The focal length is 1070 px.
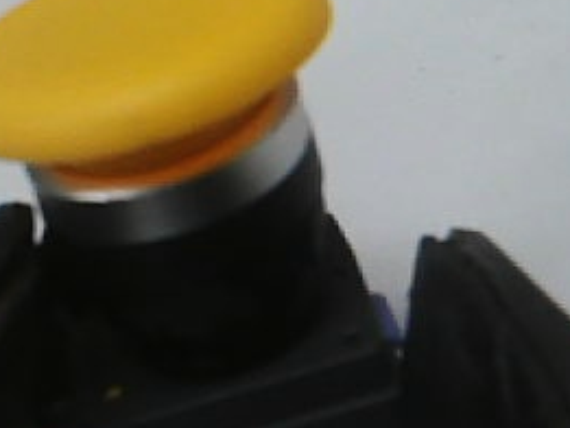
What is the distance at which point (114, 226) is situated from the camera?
10.1 centimetres

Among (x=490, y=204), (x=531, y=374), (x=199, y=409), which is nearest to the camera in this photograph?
(x=531, y=374)

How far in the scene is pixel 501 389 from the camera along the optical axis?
9.5cm

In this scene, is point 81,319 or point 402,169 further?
point 402,169

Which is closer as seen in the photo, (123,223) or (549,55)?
(123,223)

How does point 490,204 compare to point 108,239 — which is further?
point 490,204

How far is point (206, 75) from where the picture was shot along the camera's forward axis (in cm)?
9.6

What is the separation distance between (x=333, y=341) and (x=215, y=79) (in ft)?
0.105

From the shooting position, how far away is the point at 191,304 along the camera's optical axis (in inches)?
4.16

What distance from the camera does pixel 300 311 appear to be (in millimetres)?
112

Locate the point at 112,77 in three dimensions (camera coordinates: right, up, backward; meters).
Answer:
(-0.016, 0.012, -0.096)

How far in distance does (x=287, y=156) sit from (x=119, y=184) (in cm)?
1.7

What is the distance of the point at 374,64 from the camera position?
199 mm

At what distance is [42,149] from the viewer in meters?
0.096

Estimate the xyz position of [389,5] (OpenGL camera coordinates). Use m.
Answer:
(0.021, 0.041, -0.208)

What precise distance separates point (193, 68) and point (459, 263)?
1.26 inches

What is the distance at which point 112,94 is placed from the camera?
0.310 ft

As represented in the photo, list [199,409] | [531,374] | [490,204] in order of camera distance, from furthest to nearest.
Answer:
[490,204] > [199,409] > [531,374]

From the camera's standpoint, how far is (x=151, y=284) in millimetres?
104

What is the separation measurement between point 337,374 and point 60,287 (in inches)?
1.18

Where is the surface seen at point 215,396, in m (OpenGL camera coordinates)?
(-0.007, -0.018, -0.110)

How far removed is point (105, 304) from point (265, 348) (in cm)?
1.7

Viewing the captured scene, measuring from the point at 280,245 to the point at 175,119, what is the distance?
1.9 cm
